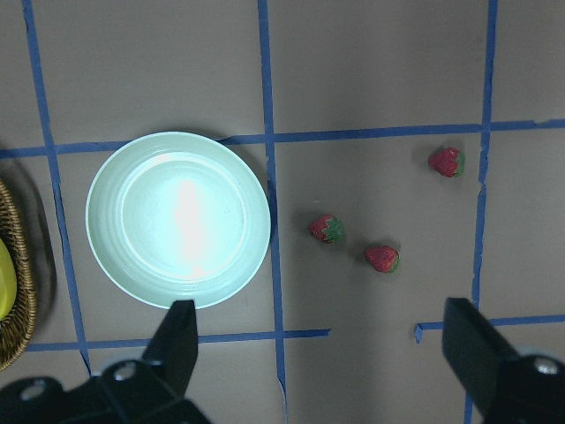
Operator: Planning a pinch grasp on the strawberry seen at (448, 162): how wide is it (cm)? Digits only.
Robot: 3.6
